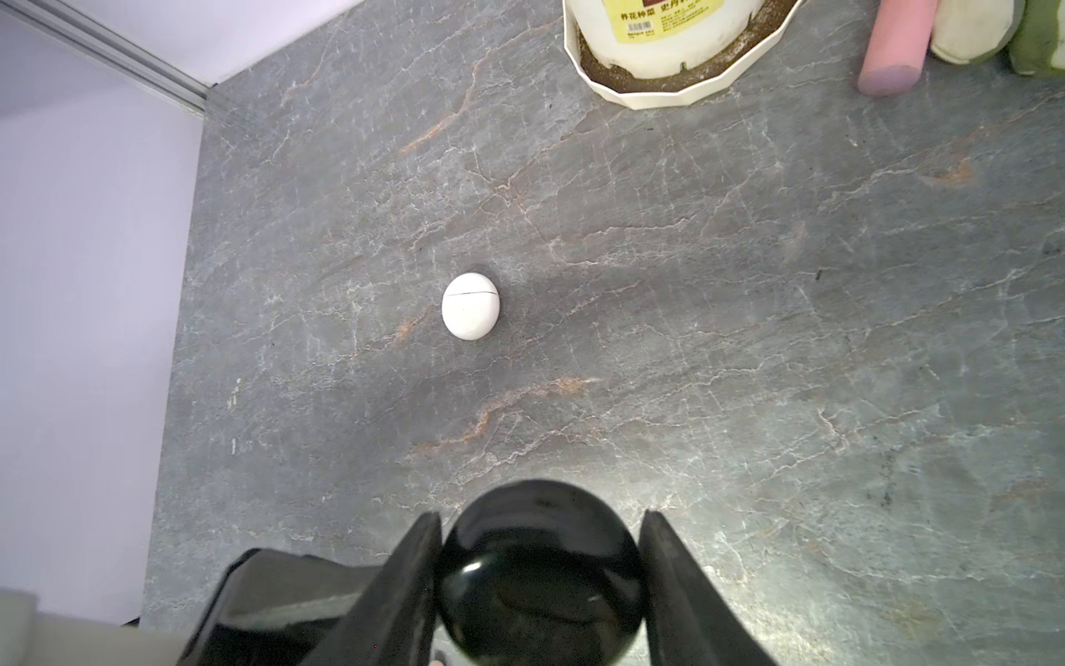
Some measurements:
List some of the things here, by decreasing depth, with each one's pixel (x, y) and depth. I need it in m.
white plastic tray: [635, 100], 0.262 m
white plastic bottle: [648, 39], 0.230 m
pink cylinder: [894, 58], 0.199 m

